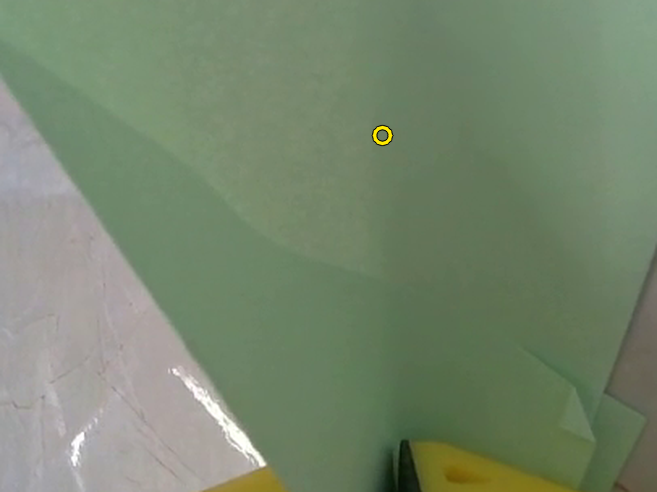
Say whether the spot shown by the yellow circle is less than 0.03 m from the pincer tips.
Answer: No.
